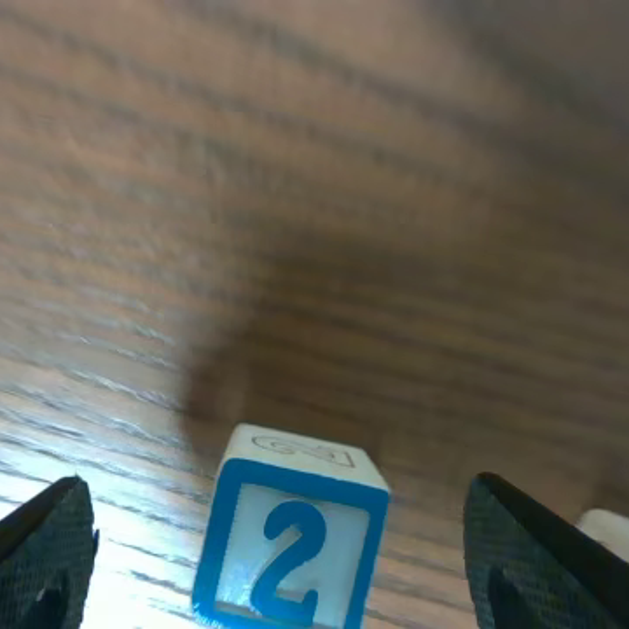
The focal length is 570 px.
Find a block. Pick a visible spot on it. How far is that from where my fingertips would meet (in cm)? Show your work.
Where the fingertips would meet: at (269, 520), depth: about 9.5 cm
Block: at (301, 490), depth: about 9.3 cm
Ahead = object depth - fingertip depth = 9.3 - 9.5 = -0.2 cm
Right of the fingertips: about 0.5 cm
Down from the fingertips: about -0.6 cm
Straight-line distance = sqrt(ahead^2 + right^2 + down^2) = sqrt((-0.2)^2 + 0.5^2 + (-0.6)^2) = 0.8 cm
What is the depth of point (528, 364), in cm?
12.6
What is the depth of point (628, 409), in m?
0.126
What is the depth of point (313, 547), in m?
0.093
